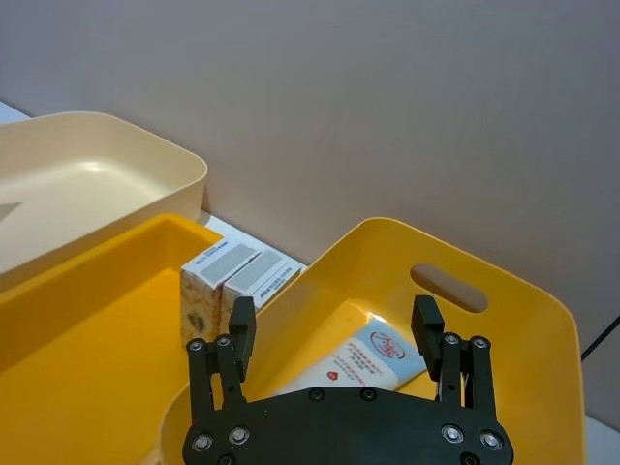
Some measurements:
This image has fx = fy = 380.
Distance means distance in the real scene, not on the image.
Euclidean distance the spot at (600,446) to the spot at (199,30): 0.59 m.
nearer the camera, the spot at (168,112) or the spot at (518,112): The spot at (518,112).
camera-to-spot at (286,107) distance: 0.41 m.
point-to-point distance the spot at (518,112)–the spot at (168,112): 0.41 m.
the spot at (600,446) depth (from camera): 0.36 m.
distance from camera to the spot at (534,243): 0.34 m.
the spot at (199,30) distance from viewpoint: 0.42 m.
